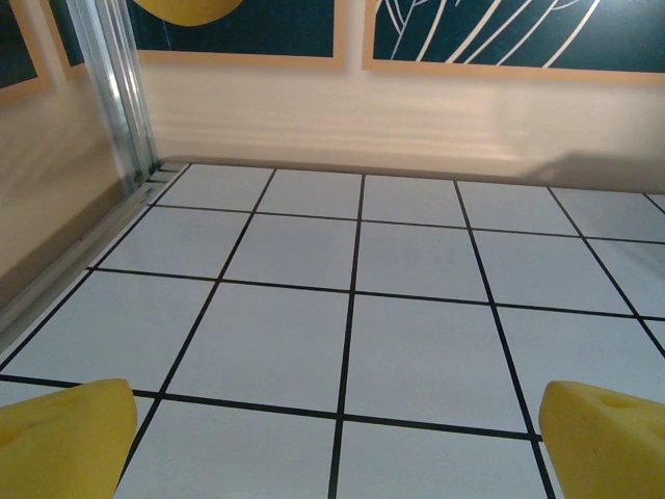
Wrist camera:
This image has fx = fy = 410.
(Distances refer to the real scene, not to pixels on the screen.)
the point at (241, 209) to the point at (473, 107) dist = 0.269 metres
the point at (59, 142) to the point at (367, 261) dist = 0.318 metres
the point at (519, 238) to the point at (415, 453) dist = 0.230 metres
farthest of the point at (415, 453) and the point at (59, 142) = The point at (59, 142)
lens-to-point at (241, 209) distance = 0.392 metres
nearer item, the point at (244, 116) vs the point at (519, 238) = The point at (519, 238)
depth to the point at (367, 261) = 0.329 metres
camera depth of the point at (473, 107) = 0.441 metres
